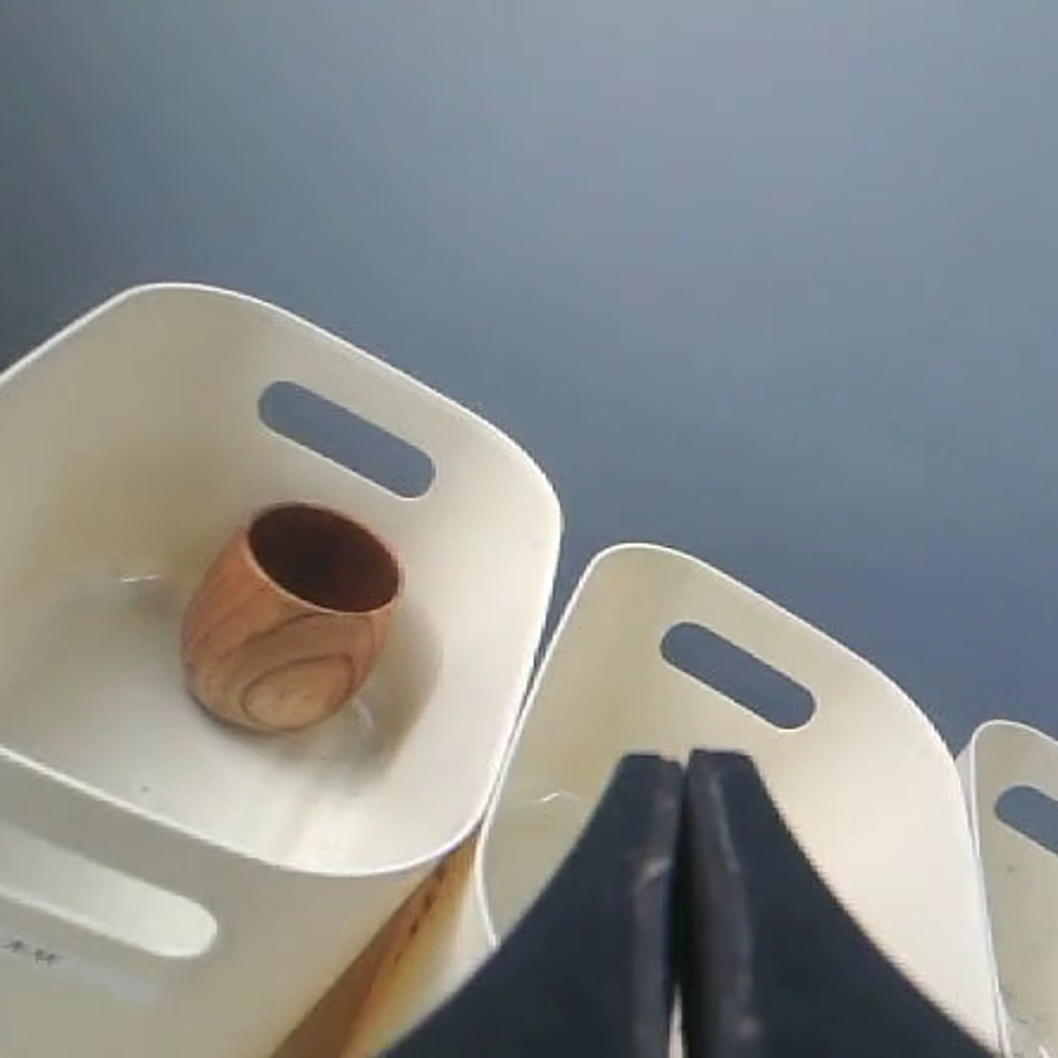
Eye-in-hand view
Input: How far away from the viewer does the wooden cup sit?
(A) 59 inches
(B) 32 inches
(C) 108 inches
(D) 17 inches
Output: (D)
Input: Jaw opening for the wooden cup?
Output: 3 inches.
